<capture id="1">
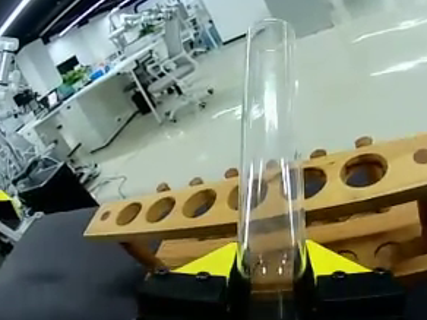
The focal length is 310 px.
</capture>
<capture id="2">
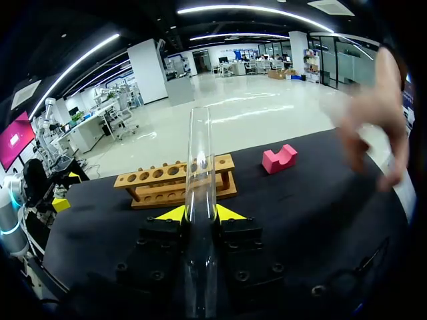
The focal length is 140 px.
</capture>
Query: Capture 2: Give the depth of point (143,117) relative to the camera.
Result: 11.2 feet
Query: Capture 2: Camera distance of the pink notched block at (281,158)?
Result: 1.0 feet
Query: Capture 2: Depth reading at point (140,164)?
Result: 5.9 feet
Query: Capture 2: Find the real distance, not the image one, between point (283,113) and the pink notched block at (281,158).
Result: 8.1 feet
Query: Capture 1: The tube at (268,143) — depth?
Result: 0.4 feet
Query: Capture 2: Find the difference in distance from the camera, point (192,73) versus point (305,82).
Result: 5.1 feet
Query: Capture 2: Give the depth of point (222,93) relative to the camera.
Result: 12.1 feet
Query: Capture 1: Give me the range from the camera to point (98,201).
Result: 8.1 feet
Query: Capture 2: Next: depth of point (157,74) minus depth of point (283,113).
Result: 5.7 feet
